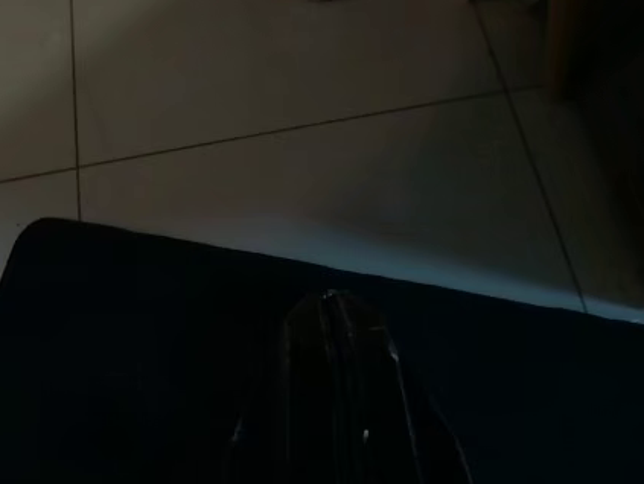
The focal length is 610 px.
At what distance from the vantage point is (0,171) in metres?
0.784

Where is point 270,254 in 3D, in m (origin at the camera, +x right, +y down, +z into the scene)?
(-0.065, 0.016, 0.757)

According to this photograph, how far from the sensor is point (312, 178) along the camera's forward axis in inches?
31.36

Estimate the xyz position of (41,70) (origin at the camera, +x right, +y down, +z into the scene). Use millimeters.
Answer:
(-396, -243, 827)

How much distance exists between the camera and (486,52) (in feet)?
2.799

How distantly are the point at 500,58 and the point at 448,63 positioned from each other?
7.2 centimetres

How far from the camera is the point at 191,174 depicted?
788mm

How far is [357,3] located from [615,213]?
0.452m

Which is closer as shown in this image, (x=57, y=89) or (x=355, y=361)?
(x=355, y=361)

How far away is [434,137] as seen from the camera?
0.817 m

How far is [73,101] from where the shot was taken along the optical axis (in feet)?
2.672

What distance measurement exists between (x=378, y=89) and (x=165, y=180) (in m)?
0.315

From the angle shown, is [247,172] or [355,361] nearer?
[355,361]

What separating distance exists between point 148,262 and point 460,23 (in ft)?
1.792

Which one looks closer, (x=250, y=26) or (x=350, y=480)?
(x=350, y=480)

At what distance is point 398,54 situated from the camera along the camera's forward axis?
2.787 ft

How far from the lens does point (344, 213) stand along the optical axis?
2.567 ft

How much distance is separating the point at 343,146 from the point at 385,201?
0.311 feet

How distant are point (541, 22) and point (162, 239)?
60.7 cm

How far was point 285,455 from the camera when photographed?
0.074 m

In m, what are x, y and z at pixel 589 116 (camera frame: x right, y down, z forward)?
(0.343, -0.161, 0.790)
